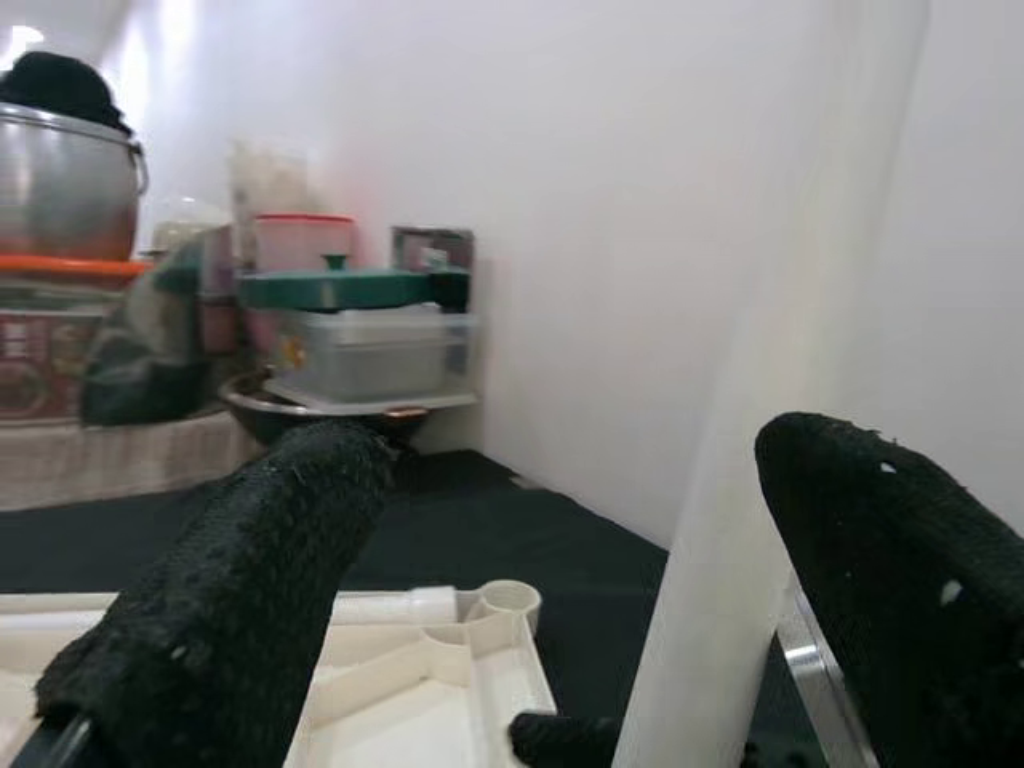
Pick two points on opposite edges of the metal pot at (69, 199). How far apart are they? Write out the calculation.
True size ~ 22.4 cm
Edges: (66, 256), (75, 118)
Size in pixels = sqrt((75 - 66)**2 + (256 - 118)**2) = 138 px
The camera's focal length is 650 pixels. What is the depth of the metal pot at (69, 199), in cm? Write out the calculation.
Distance = focal length * true size / size in pixels = 650 * 22.4 / 138 = 105.5 cm
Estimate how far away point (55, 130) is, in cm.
102.4
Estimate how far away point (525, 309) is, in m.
1.00
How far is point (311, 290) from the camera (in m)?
0.97
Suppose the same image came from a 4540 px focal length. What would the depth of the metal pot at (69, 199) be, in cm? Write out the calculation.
Distance = focal length * true size / size in pixels = 4540 * 22.4 / 138 = 736.9 cm
